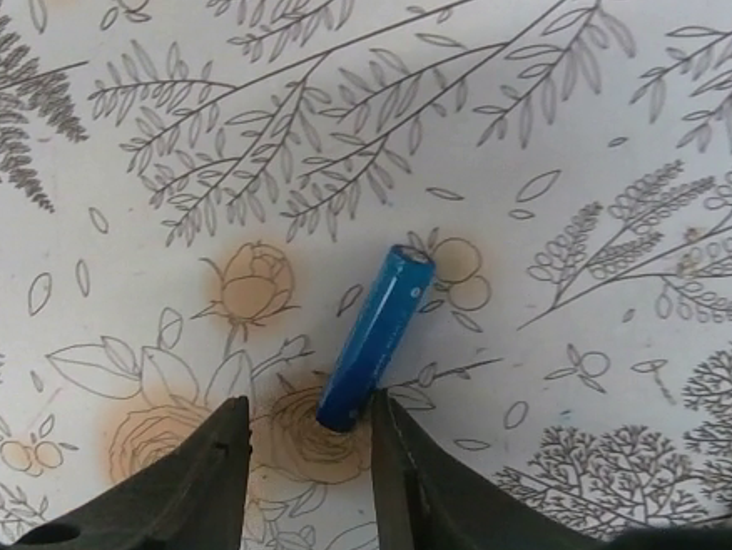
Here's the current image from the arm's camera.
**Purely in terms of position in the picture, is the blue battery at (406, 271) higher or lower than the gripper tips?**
The blue battery at (406, 271) is higher in the picture.

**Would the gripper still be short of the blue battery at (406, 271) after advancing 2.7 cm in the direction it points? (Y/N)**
N

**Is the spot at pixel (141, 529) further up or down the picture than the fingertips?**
In the picture, the spot at pixel (141, 529) appears further down.

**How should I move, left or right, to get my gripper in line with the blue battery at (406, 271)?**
Easy: right.

